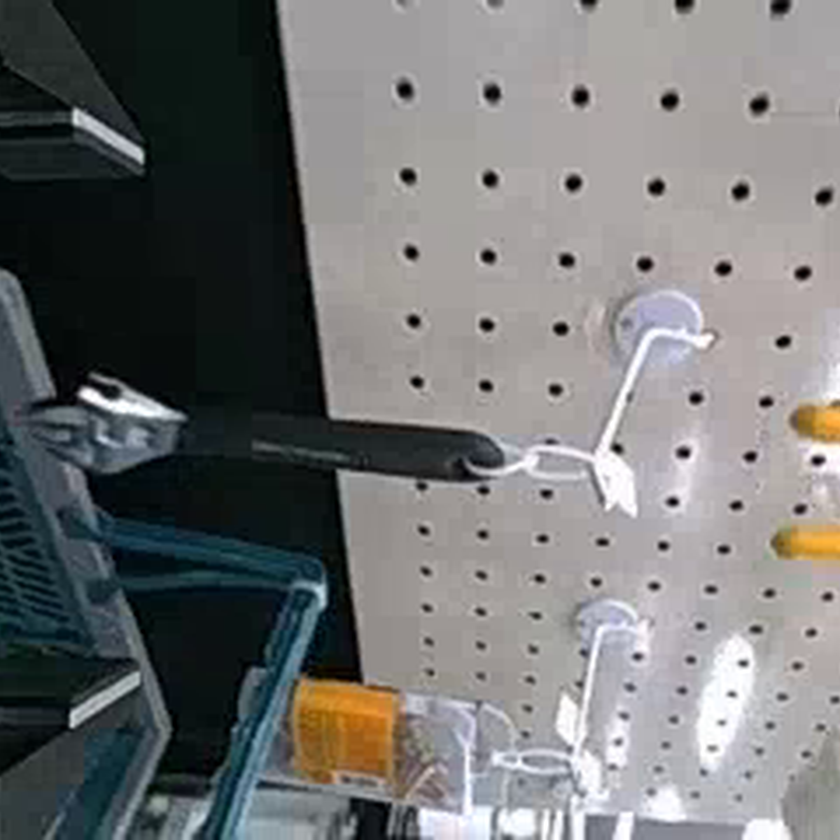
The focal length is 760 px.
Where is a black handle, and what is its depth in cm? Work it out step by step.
Position in the image: (425, 453)
Opposite edges: (182, 431), (502, 460)
Span in the image = √((502 - 182)² + (460 - 431)²) = 321 px
Real span ≈ 9.8 cm
Depth = focal length × real span / span in the image = 760 × 9.8 / 321 = 23.2 cm
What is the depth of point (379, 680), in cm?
45.3
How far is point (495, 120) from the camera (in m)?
0.26
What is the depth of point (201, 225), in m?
0.32
